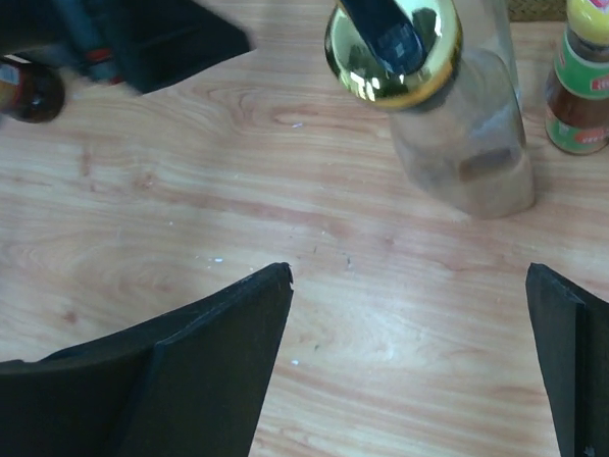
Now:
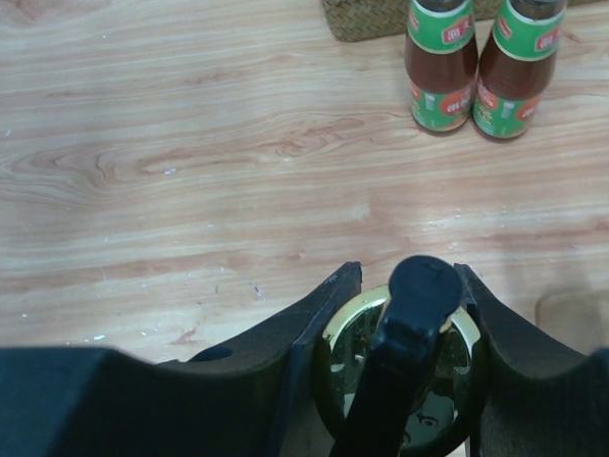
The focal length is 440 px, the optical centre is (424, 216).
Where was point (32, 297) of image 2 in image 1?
[177, 209]
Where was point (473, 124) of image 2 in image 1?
out of view
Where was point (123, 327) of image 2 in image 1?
[237, 258]
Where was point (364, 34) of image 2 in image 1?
[517, 16]
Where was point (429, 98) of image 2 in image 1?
[563, 127]
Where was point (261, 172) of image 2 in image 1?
[377, 147]
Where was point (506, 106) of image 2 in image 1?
out of view
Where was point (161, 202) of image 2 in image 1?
[285, 153]
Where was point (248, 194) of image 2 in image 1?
[360, 166]
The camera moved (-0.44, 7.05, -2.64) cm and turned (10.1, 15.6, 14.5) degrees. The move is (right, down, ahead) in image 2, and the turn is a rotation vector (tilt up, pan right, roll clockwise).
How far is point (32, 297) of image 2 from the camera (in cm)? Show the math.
In image 1: (177, 209)
Lens distortion: small
With the camera's turn undone = (177, 209) rotated by (-10.1, -15.6, -14.5) degrees = (-5, 392)
Shift in y = 392 - 297 = 95 px
Pixels from centre = 392 - 216 = 176 px
Depth = (focal length * move down - pixels from centre * move ahead) / shift = (440 * 7.05 - 176 * (-2.64)) / 95 = (3102 - (-464.64)) / 95 = 3566.64 / 95 = 37.5 cm
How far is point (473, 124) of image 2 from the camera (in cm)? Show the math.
In image 1: out of view, so can't triangulate
Depth: about 39.6 cm
